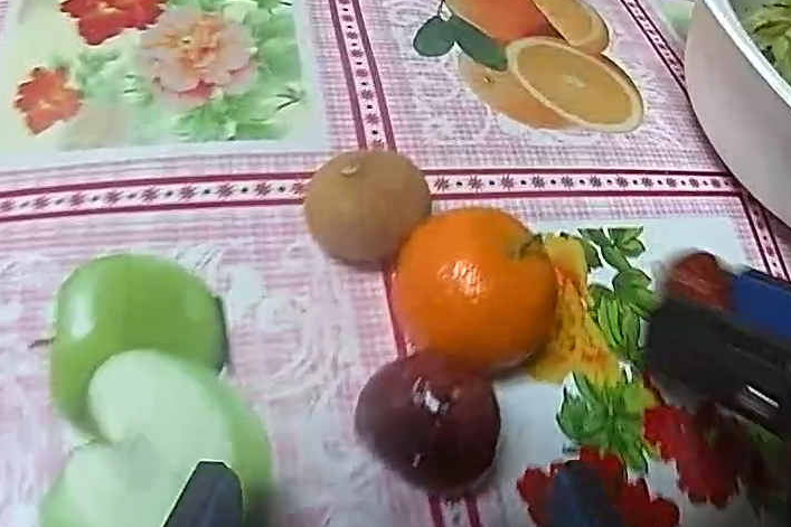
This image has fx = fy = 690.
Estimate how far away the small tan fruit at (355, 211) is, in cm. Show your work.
Physical span ≈ 2.7 cm
Edge pixels: (324, 249), (403, 156)
Span in pixels = sqrt((403 - 324)^2 + (249 - 156)^2) = 122 px
Distance from the camera = focal length * physical span / span in pixels = 690 * 2.7 / 122 = 15.3 cm
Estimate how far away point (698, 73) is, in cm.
19.4
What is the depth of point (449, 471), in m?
0.130
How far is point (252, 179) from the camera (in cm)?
17.0
